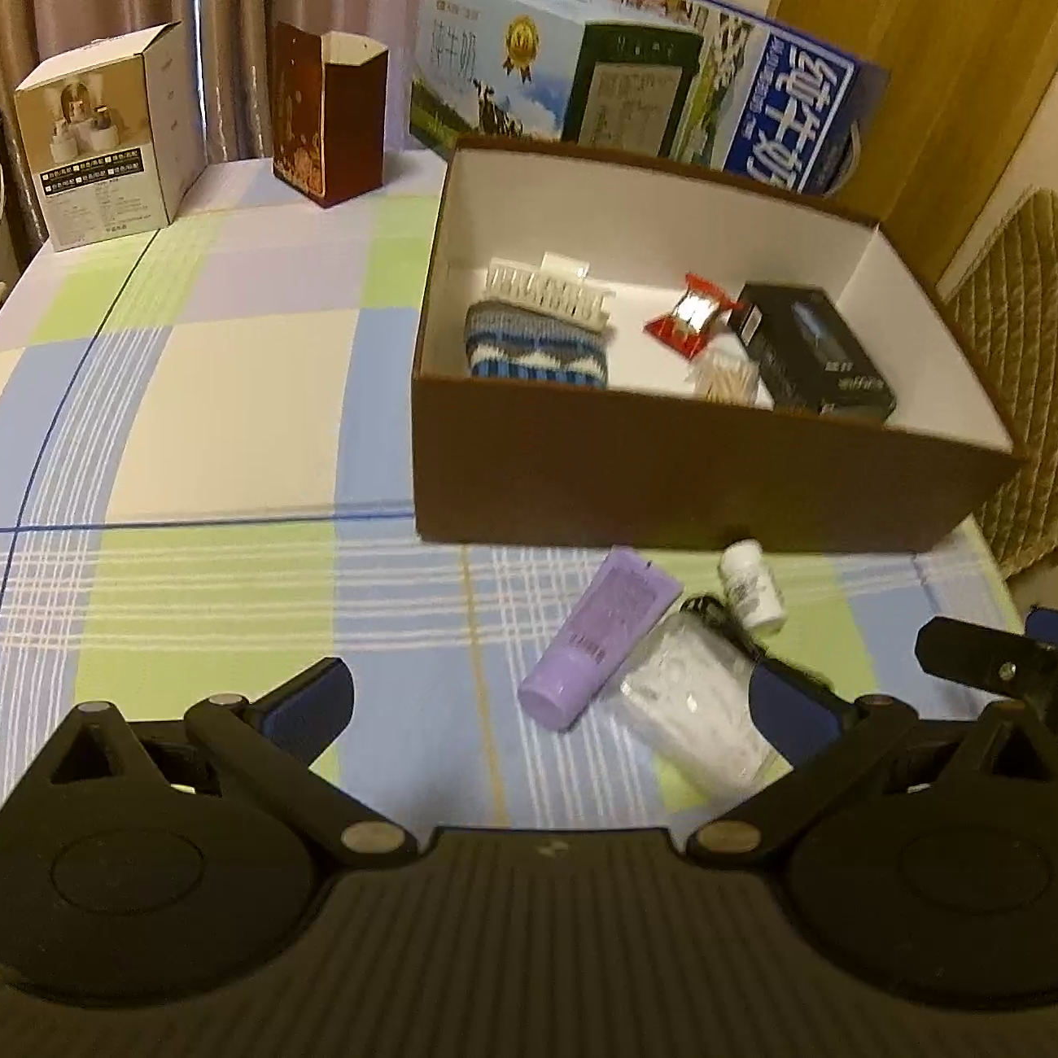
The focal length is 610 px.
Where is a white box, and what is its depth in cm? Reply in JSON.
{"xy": [109, 139], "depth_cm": 32.9}
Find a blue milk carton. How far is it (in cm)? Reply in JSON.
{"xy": [780, 107], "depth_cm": 43.4}
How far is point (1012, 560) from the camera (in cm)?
67.4
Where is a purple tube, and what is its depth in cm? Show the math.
Location: (597, 644)
Opposite edges: (565, 620), (623, 665)
Span in pixels = sqrt((623 - 565)^2 + (665 - 620)^2) = 73 px
Real span: about 3.4 cm
Depth = focal length * real span / span in pixels = 610 * 3.4 / 73 = 28.4 cm
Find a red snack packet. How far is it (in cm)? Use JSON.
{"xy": [687, 318], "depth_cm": 41.5}
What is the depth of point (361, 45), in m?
0.393
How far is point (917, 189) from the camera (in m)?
0.672
